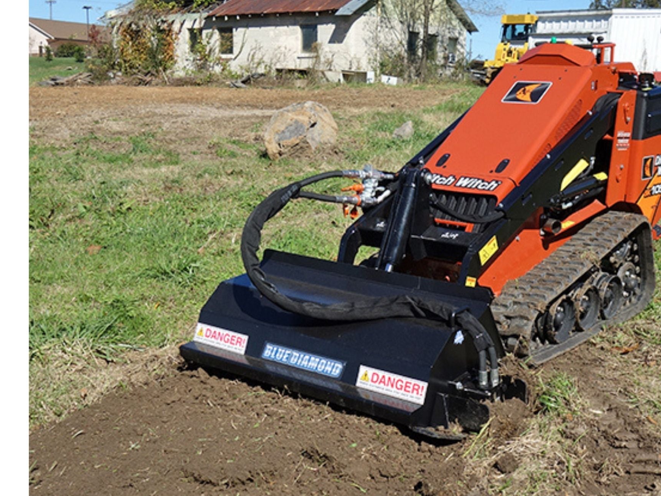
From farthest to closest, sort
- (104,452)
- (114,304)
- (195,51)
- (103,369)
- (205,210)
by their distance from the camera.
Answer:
(195,51) > (205,210) > (114,304) > (103,369) > (104,452)

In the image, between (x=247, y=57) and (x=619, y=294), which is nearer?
(x=619, y=294)

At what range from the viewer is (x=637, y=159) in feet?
20.4

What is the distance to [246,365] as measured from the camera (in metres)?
4.72

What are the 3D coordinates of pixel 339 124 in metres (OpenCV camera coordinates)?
(0.17, -2.30, 16.42)

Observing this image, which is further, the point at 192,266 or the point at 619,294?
the point at 192,266

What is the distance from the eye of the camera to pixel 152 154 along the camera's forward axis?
13.4 m

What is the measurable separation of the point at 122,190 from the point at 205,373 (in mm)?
5862

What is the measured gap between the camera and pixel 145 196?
10.3m

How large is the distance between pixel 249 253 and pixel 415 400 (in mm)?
1150

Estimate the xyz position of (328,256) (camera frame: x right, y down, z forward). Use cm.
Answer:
(-2, 8, 770)

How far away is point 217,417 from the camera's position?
454cm

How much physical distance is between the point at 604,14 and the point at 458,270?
31.4 m

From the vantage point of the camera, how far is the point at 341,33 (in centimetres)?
3092

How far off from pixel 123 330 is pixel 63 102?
618 inches

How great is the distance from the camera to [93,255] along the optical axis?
804 cm

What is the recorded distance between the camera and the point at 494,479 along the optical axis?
13.0 feet

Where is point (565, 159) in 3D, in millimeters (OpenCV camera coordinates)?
(1515, -573, 5537)

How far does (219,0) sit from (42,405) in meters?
32.8

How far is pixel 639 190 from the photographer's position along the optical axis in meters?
6.34

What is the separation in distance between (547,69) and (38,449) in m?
4.04

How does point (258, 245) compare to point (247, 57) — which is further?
point (247, 57)

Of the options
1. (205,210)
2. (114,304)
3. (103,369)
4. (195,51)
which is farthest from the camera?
(195,51)
